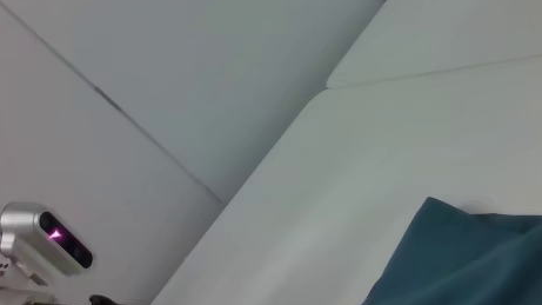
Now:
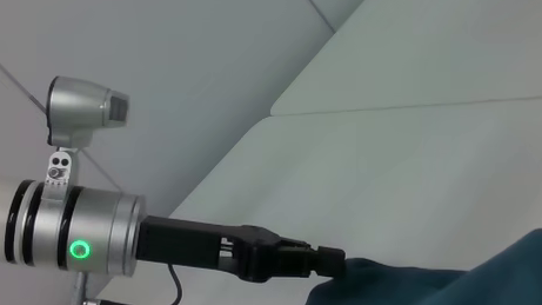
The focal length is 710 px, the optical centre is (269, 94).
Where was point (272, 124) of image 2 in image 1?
[331, 95]
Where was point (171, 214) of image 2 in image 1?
[240, 191]
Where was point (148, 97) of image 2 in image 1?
[209, 79]
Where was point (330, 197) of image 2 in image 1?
[399, 160]
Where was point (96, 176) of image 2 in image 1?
[166, 159]
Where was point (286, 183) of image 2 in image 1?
[352, 150]
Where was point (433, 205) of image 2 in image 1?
[504, 158]
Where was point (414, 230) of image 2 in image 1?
[487, 184]
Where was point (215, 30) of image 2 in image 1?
[268, 8]
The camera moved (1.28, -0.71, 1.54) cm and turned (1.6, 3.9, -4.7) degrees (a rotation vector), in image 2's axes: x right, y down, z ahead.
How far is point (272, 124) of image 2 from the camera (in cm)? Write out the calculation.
Match in image 1: (331, 95)
Lens distortion: small
Corrected for the turn = (331, 95) rotated by (-1.6, -3.9, 4.7) degrees = (281, 118)
Disparity in x = 281 - 272 = 9 px, too small to triangulate
Estimated depth ≈ 94.4 cm
